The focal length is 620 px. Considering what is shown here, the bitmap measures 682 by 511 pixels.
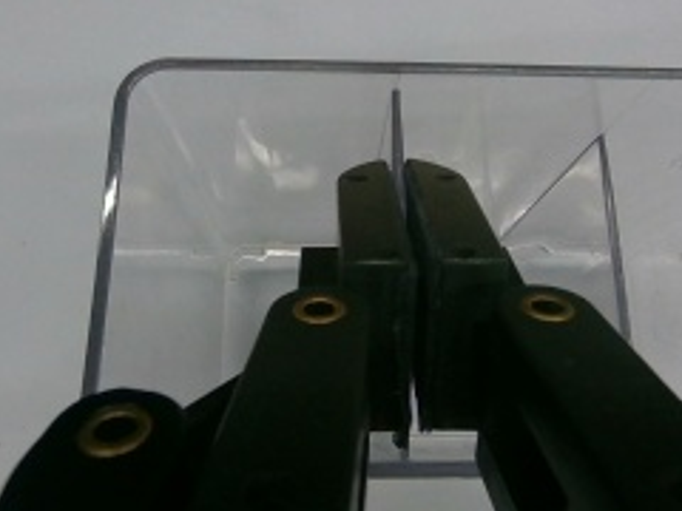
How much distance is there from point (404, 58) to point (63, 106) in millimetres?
129

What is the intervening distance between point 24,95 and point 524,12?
0.194 meters

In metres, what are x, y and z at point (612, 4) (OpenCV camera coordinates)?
(0.108, -0.100, 0.240)

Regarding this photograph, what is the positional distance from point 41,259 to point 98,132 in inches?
1.98

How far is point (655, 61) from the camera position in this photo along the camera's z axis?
0.233 meters

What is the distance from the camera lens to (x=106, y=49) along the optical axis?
0.234 m

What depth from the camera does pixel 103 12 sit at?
0.783 ft

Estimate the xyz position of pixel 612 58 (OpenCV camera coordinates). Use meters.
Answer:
(0.105, -0.076, 0.234)

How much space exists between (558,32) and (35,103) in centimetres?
20.1

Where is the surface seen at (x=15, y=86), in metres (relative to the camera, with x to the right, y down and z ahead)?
(-0.122, -0.063, 0.230)

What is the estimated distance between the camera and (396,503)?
19.2 centimetres

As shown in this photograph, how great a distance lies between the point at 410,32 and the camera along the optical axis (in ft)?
0.777

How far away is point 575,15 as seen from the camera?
239 millimetres

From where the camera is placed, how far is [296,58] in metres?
0.233

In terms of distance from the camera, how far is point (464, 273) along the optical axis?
0.265 ft

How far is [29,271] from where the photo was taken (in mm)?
212
